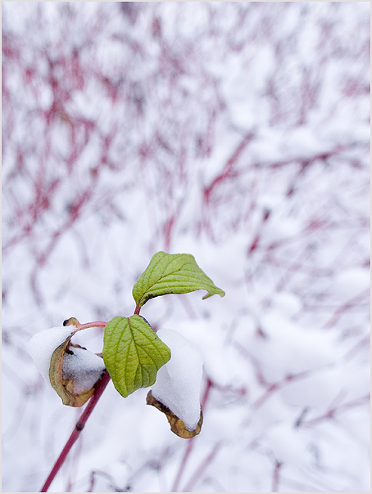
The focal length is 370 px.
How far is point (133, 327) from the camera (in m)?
0.19
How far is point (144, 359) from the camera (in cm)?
18.7
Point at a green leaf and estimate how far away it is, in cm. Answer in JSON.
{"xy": [172, 278], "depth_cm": 20.8}
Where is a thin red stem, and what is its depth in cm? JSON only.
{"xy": [77, 430], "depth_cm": 22.4}
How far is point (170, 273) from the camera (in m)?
0.21
